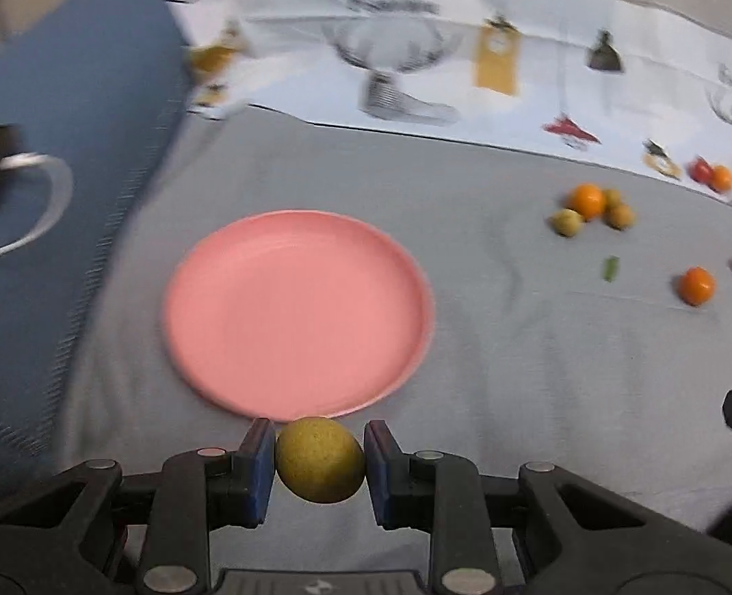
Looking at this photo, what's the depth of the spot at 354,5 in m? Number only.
0.621
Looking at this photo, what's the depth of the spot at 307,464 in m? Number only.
0.127
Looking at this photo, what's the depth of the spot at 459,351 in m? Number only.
0.396
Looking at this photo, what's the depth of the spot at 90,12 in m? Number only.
0.442
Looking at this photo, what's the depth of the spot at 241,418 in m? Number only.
0.337
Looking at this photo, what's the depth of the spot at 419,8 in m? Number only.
0.612
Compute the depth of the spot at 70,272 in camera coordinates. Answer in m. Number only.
0.325
